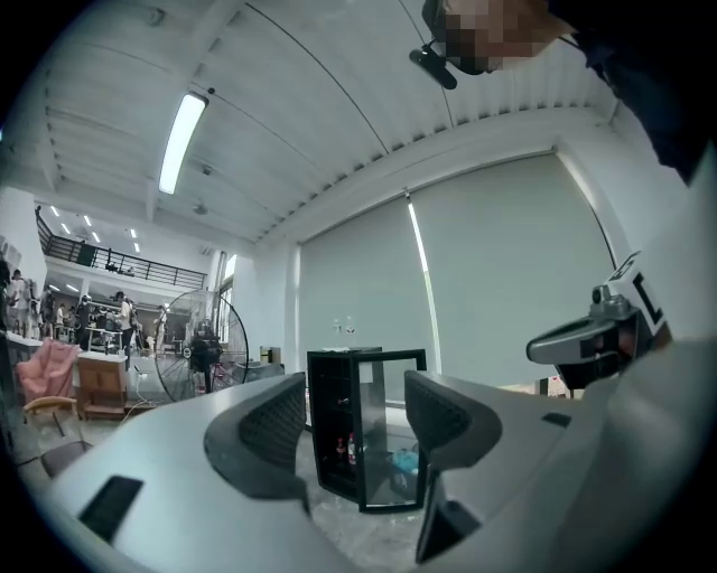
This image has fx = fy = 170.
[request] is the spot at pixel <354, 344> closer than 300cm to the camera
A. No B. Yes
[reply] B. Yes
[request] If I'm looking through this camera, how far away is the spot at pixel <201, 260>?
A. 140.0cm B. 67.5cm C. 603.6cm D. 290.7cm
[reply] C. 603.6cm
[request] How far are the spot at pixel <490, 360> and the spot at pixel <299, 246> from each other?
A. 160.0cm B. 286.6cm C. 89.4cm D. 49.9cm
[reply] B. 286.6cm
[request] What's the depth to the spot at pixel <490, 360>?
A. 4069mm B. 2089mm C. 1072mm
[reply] C. 1072mm
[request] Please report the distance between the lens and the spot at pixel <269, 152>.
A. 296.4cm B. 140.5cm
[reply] B. 140.5cm
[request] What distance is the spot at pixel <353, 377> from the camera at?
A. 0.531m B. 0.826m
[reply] B. 0.826m
